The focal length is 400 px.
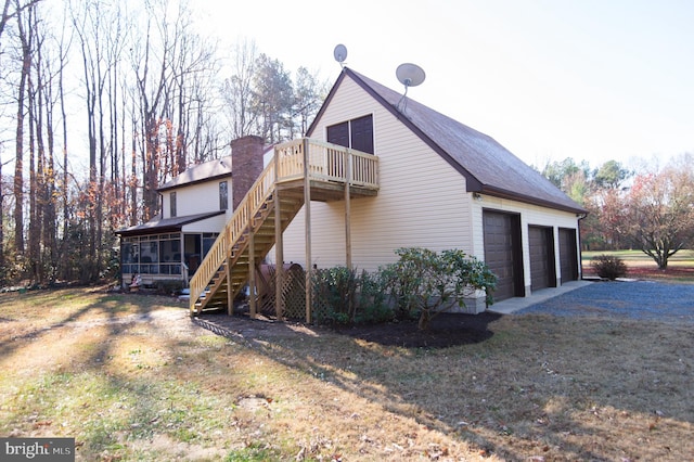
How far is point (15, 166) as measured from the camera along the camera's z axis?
20.5 meters

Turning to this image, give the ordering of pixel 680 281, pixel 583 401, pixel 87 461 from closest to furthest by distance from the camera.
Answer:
pixel 87 461 < pixel 583 401 < pixel 680 281

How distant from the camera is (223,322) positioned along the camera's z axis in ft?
31.1

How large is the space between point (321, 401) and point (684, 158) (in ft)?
126

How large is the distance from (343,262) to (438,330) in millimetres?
5238

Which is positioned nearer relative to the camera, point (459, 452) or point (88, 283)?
point (459, 452)

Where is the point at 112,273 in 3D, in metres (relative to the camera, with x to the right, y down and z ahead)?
(-12.74, 2.32, 21.59)

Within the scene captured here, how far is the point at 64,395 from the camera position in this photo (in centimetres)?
467

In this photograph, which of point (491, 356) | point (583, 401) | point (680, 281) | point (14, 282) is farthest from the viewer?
point (14, 282)

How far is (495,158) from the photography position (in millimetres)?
14125

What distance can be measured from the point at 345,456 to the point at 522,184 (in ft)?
37.6

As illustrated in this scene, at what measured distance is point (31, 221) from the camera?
67.7 ft

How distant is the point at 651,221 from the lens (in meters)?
20.6

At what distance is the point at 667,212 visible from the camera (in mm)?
19953

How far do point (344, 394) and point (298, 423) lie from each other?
36.2 inches

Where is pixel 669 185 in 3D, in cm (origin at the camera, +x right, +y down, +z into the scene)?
(1710, -239, 2109)

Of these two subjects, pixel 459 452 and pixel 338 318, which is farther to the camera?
pixel 338 318

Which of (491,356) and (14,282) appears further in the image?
(14,282)

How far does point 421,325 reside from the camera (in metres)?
7.47

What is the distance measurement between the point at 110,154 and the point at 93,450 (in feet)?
91.4

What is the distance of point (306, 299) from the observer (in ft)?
29.6

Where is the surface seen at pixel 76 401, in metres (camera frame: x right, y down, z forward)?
(-3.01, 1.90, 4.43)

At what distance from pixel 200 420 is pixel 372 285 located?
5.09 m
